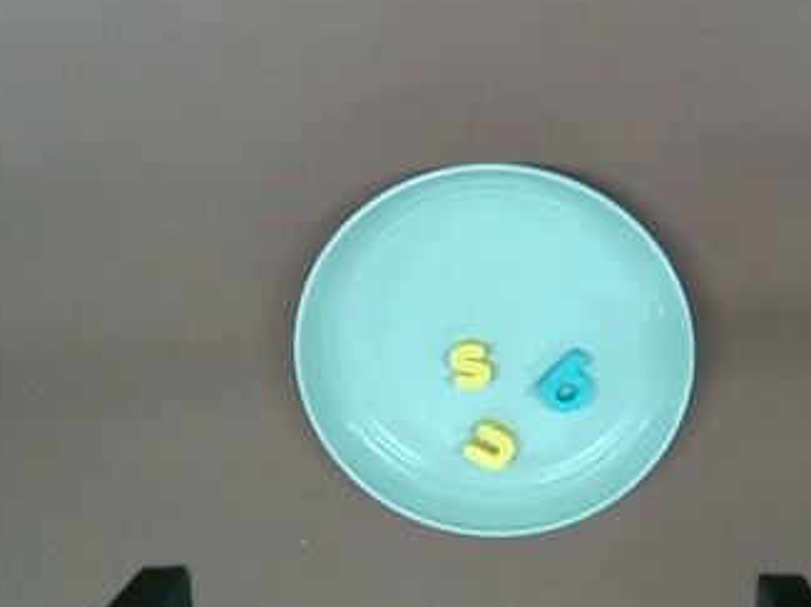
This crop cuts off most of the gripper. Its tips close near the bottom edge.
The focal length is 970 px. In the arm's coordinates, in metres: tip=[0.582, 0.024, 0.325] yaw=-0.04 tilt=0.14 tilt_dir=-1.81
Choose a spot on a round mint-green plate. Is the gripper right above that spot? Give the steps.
Round mint-green plate: pixel (516, 259)
Going straight down, the gripper lands at: (534, 207)
Offset right in the picture ≈ -0.010 m
Offset up in the picture ≈ -0.027 m
Picture right, in the arm's axes = (cos(yaw), sin(yaw)) = (cos(-0.04), sin(-0.04)) = (0.999, -0.040)
Picture up, in the arm's axes = (-sin(yaw), cos(yaw)) = (0.040, 0.999)
Move = offset right × picture right + offset up × picture up = -0.010 × (0.999, -0.040) + (-0.027) × (0.040, 0.999) = (-0.011, -0.027) m
New position = tip + move = (0.582, 0.024) + (-0.011, -0.027) = (0.571, -0.003) m
Distance to move = √((-0.011)² + (-0.027)²) = 0.029 m
Lined up (within 0.02 m)? 0.029 ≥ 0.02, so no
